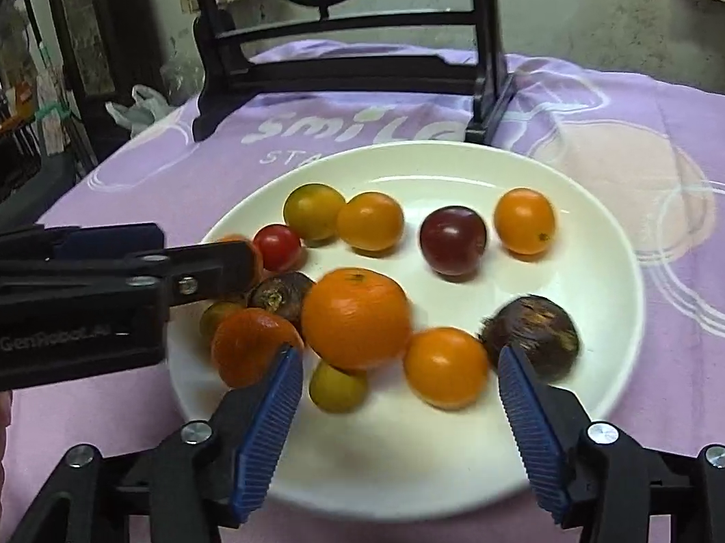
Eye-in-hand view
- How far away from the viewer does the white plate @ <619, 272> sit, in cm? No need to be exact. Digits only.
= 20
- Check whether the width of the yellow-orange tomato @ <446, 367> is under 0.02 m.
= No
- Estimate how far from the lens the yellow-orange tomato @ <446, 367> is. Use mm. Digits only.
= 161
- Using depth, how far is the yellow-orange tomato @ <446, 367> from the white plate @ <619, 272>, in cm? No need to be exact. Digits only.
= 11
